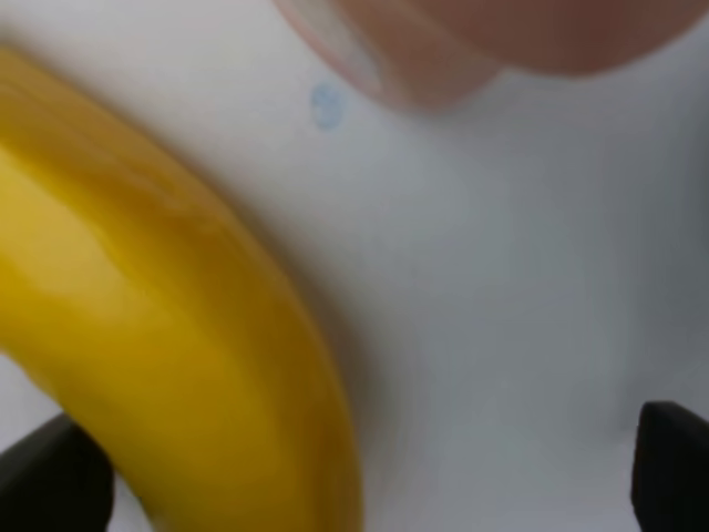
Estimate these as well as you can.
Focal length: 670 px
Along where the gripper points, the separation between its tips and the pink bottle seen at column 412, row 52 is 2.3 centimetres.
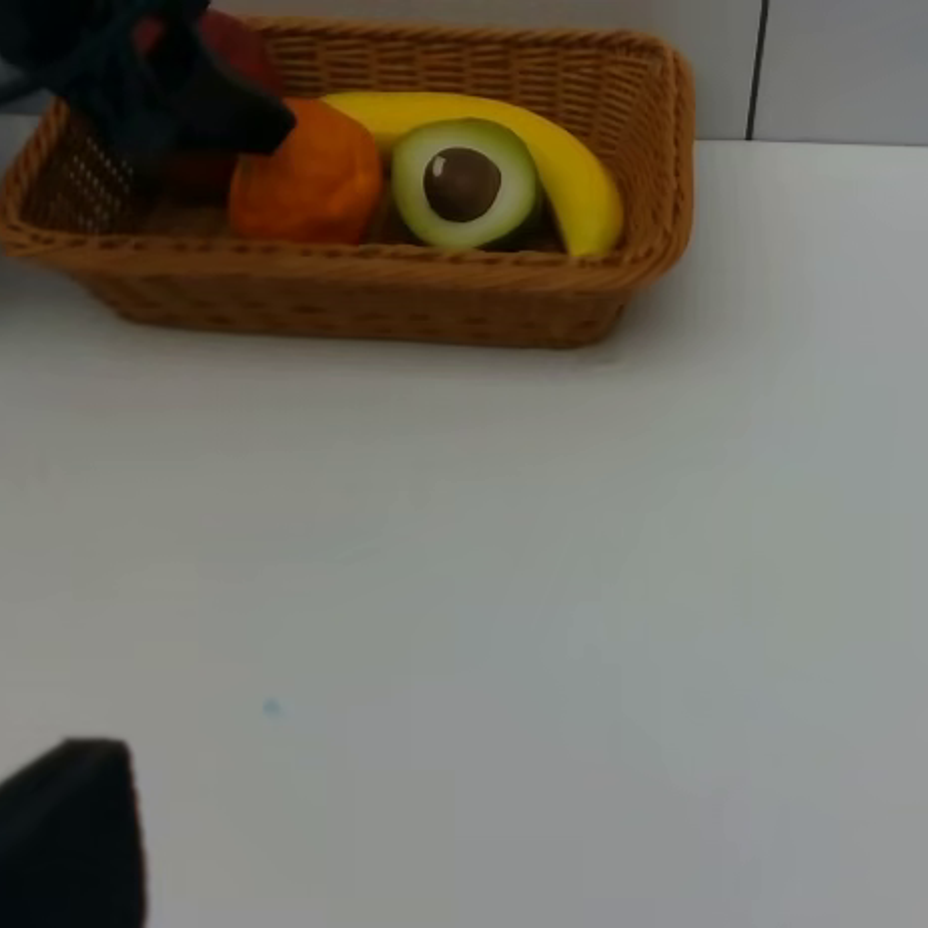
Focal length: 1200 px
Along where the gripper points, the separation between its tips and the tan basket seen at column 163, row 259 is 39.1 centimetres.
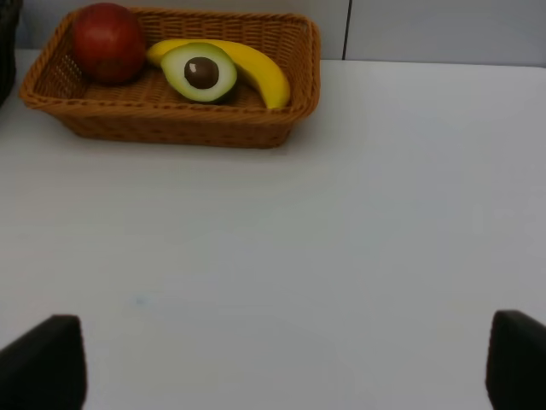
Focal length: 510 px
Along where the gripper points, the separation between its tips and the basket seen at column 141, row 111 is 38.6 centimetres.
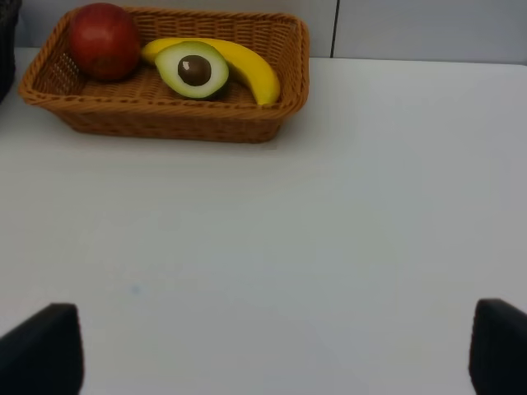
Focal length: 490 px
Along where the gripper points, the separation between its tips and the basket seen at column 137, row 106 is 38.7 centimetres.
